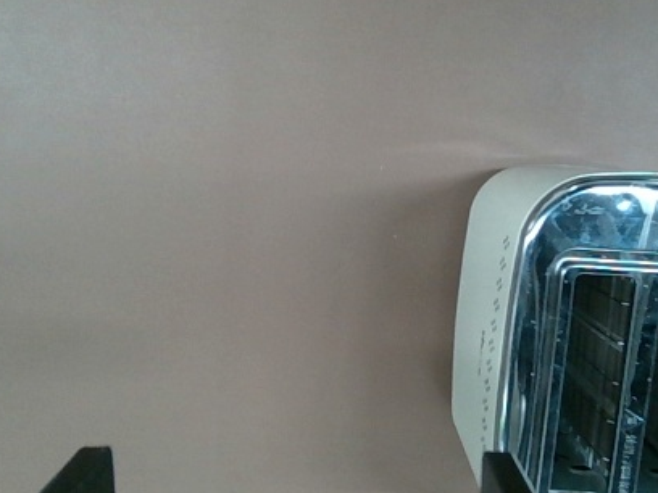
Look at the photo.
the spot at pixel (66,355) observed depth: 555 millimetres.
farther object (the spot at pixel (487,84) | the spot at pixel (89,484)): The spot at pixel (487,84).
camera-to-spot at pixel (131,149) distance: 525 millimetres.
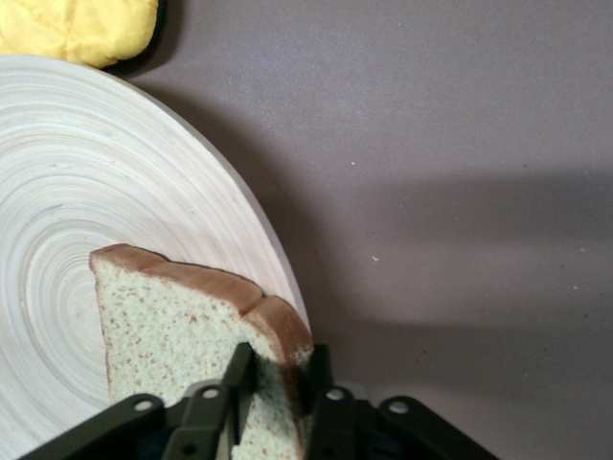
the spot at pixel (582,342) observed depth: 163 millimetres.
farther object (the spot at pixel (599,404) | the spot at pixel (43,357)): The spot at pixel (43,357).
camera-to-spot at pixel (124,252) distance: 188 millimetres.
